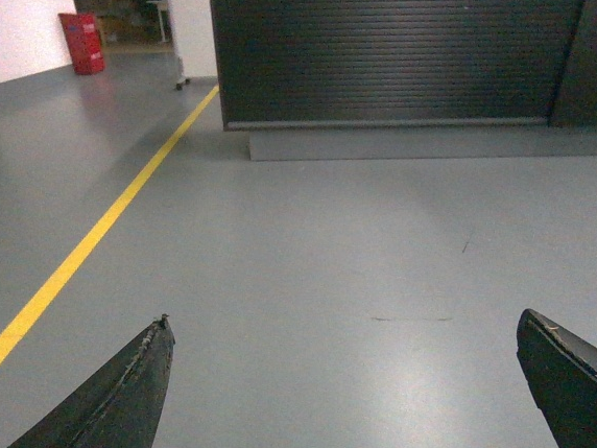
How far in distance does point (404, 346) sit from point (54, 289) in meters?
0.882

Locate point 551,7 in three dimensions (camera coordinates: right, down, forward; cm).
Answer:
(87.5, -74.8, 146.2)

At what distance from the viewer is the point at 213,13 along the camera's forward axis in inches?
59.00

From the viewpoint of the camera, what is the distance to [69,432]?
0.066m

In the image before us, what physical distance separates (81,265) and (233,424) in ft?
2.346

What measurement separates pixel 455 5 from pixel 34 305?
1586 millimetres

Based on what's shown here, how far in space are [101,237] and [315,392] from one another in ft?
2.913

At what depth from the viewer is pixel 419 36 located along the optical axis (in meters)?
1.516

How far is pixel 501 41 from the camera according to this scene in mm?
1517

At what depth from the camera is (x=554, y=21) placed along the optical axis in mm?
1484

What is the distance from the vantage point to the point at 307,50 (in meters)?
1.548

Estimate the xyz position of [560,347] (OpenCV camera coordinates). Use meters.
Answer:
(0.052, 0.024, 0.081)

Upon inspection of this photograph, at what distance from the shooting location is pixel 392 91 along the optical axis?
1604 millimetres

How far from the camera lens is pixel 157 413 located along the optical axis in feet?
0.298

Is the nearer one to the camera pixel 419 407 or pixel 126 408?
pixel 126 408

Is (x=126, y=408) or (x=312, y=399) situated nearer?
(x=126, y=408)

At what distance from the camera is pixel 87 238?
131.3 cm

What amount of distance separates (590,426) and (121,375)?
0.088 metres

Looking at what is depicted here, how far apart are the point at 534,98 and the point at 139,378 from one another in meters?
1.861

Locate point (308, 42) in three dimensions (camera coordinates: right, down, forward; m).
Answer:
(0.036, -0.653, 1.535)
